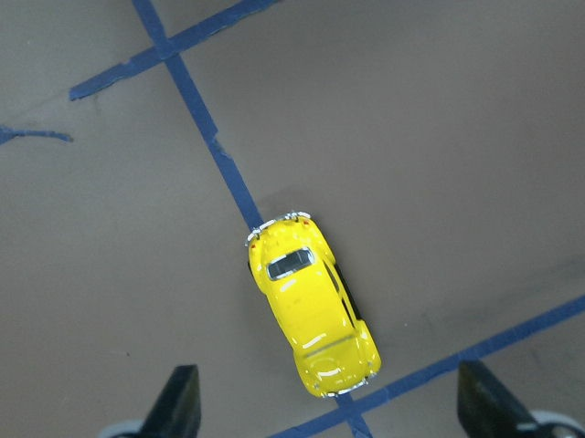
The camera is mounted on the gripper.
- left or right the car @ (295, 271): left
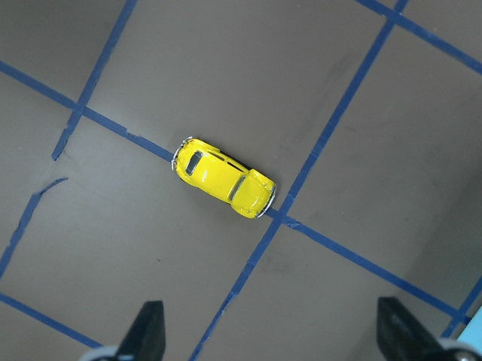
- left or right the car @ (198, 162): left
